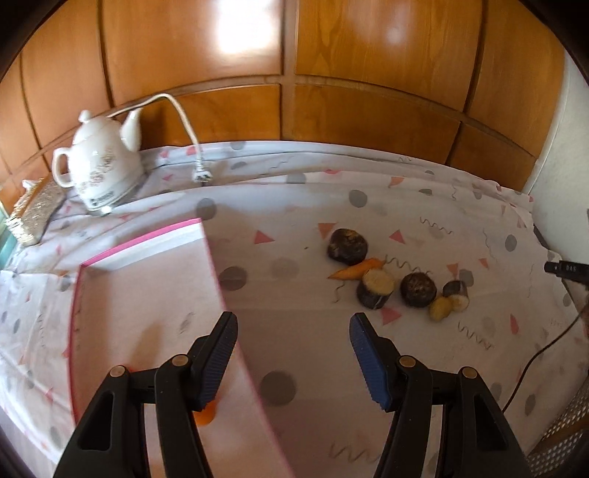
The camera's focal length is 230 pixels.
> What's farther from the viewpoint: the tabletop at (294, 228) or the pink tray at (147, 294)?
tabletop
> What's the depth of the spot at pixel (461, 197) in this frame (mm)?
334
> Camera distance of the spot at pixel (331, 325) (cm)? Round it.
21
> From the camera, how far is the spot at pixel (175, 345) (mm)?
180
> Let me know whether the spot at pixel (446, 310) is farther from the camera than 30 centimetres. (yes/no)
No
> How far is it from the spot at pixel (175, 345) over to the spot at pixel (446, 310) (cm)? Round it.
28
